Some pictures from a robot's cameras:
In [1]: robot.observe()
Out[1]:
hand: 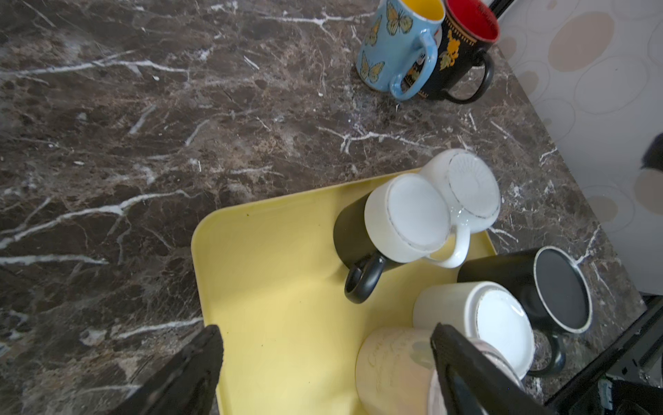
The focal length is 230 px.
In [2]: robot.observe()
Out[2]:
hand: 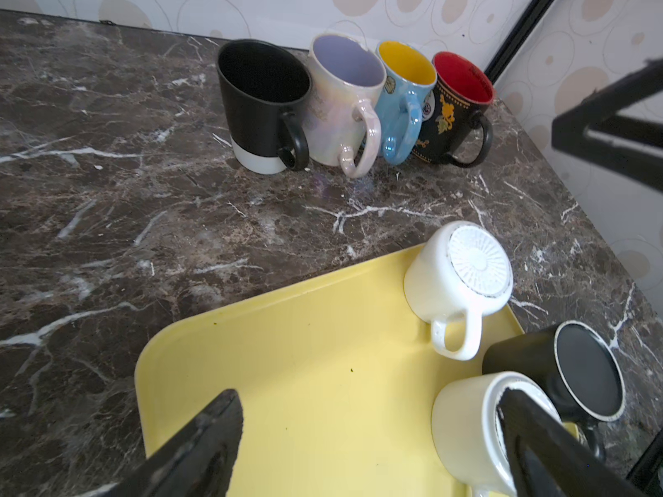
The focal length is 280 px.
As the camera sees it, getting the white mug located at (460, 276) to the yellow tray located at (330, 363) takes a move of 0.120 m left, 0.079 m down and 0.013 m forward.
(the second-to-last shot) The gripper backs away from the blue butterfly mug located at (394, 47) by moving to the left.
